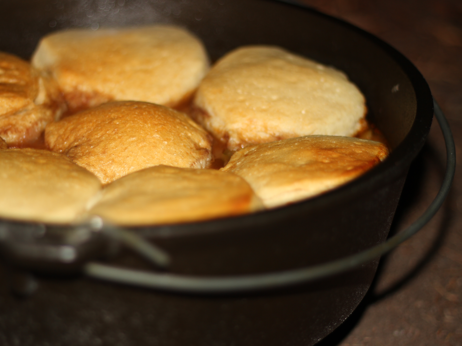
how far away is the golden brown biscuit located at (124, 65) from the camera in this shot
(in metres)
0.33 m.

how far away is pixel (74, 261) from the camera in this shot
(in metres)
0.21 m.

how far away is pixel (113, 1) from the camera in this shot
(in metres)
0.37 m.

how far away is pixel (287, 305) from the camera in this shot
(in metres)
0.24 m.

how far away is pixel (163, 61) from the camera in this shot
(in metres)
0.33 m.

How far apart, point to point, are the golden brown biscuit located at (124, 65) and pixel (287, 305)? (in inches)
6 in.

